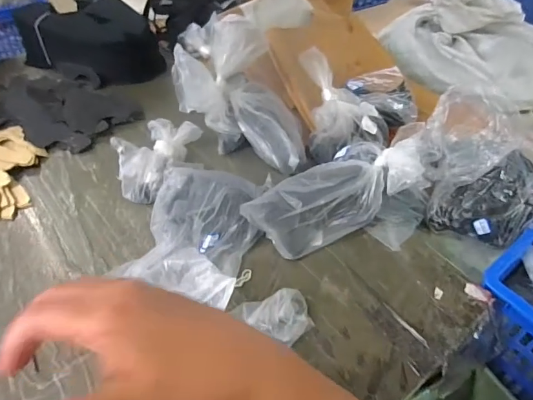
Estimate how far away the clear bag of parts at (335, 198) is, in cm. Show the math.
Endpoints: (246, 219), (425, 167)
True size ≈ 29.9 cm
Apparent size = √((425 − 246)² + (219 − 167)²) = 186 px
Focal length ≈ 400 px
Distance = focal length × true size / apparent size = 400 × 29.9 / 186 = 64.3 cm
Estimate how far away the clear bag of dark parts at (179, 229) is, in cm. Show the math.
Endpoints: (225, 172), (169, 291)
True size ≈ 19.9 cm
Apparent size = √((225 − 169)² + (291 − 172)²) = 132 px
Distance = focal length × true size / apparent size = 400 × 19.9 / 132 = 60.3 cm
